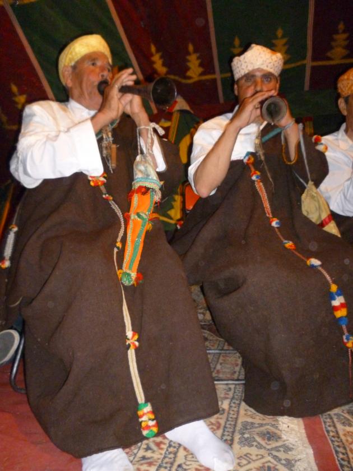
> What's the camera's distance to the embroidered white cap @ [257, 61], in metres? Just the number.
2.540
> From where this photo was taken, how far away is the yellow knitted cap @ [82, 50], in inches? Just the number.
99.7
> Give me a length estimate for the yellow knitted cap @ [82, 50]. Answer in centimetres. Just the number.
19.2
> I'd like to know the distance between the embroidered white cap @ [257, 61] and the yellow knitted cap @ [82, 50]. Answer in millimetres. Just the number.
653
